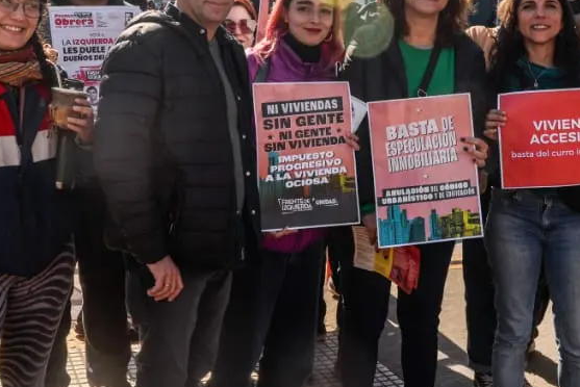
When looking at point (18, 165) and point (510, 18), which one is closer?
point (18, 165)

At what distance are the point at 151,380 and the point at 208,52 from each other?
112 centimetres

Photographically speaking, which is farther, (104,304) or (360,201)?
(104,304)

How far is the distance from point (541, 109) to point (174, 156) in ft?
5.00

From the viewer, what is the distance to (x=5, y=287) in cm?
295

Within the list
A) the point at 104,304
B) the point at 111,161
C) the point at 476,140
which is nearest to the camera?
the point at 111,161

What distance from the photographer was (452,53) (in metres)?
3.55

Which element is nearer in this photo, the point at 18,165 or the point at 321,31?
the point at 18,165

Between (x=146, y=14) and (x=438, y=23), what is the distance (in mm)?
1275

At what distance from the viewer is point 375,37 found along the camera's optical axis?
3504mm

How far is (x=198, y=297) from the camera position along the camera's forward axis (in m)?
3.08

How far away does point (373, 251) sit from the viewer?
3.49 meters

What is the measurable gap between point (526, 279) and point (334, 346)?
1.76m

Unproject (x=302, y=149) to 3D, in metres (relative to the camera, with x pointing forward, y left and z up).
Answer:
(3.31, -0.05, 0.17)

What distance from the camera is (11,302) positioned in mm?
3020

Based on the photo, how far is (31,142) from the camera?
295 centimetres

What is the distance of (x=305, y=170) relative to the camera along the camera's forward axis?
10.9ft

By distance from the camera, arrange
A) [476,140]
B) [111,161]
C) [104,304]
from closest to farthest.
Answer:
[111,161] < [476,140] < [104,304]

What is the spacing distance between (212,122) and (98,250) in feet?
4.51

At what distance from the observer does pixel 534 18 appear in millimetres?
3478

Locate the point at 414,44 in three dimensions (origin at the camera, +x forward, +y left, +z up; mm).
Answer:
(3535, -523, 626)

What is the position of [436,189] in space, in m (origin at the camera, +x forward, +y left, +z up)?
(3.46, -0.60, 0.01)

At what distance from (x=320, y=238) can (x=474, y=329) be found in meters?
1.28
